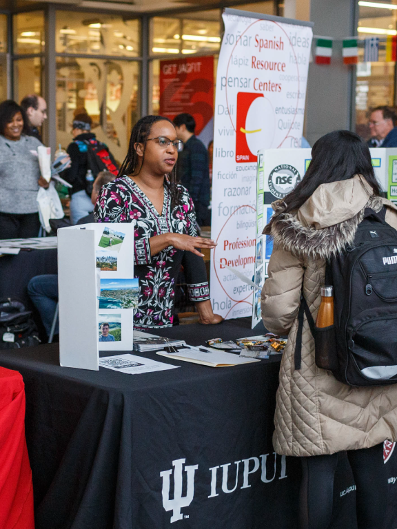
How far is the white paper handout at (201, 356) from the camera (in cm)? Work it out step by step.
Edges: (156, 352), (259, 360)
Actual span ≈ 34.1 cm
Apparent span = √((259 - 156)² + (360 - 352)²) = 103 px
Focal length ≈ 840 px
Depth = focal length × actual span / apparent span = 840 × 34.1 / 103 = 278.1 cm
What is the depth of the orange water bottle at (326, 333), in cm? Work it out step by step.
Edges: (324, 285), (327, 370)
Actual span ≈ 23.7 cm
Apparent span = √((327 - 324)² + (370 - 285)²) = 85 px
Depth = focal length × actual span / apparent span = 840 × 23.7 / 85 = 234.2 cm
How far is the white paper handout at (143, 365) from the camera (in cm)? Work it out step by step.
Edges: (99, 365), (178, 366)
Actual span ≈ 25.0 cm
Apparent span = √((178 - 99)² + (366 - 365)²) = 79 px
Depth = focal length × actual span / apparent span = 840 × 25.0 / 79 = 265.8 cm
